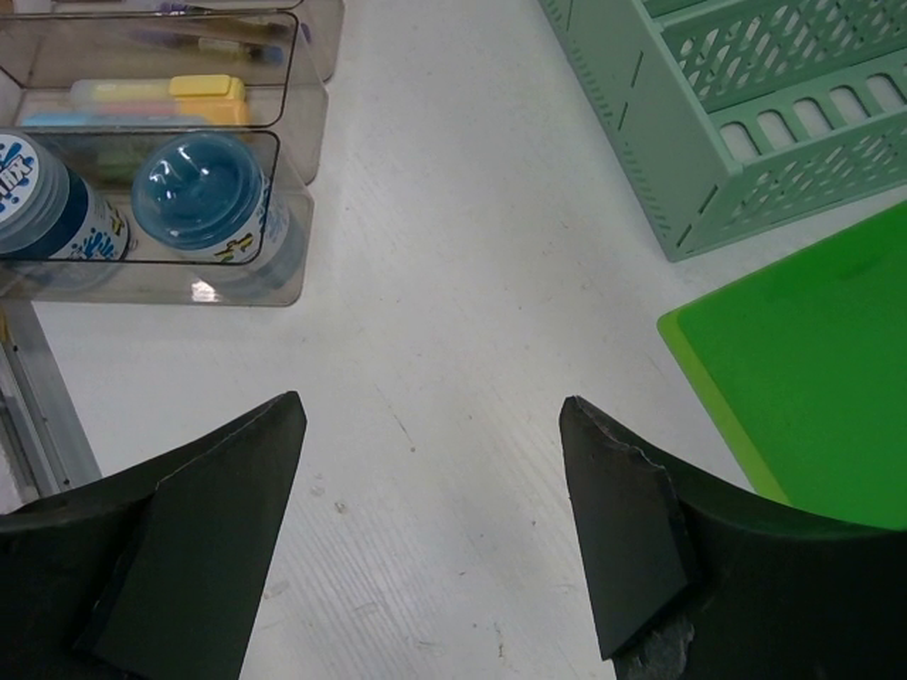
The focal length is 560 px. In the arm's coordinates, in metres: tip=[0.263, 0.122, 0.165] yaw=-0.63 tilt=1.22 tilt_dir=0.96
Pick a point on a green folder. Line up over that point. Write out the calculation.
Green folder: at (808, 369)
Where the gripper would land: (458, 472)
Error right in the image ≈ 0.186 m
Error up in the image ≈ 0.052 m
Image right, in the arm's axes = (cos(yaw), sin(yaw)) = (cos(-0.63), sin(-0.63)) = (0.808, -0.589)
Image up, in the arm's axes = (-sin(yaw), cos(yaw)) = (0.589, 0.808)
Move = error right × image right + error up × image up = 0.186 × (0.808, -0.589) + 0.052 × (0.589, 0.808) = (0.181, -0.068) m
New position = tip + move = (0.263, 0.122) + (0.181, -0.068) = (0.444, 0.054) m
Distance to move = √(0.181² + (-0.068)²) = 0.193 m
Lined up to begin with (within 0.02 m)? 0.193 ≥ 0.02, so no
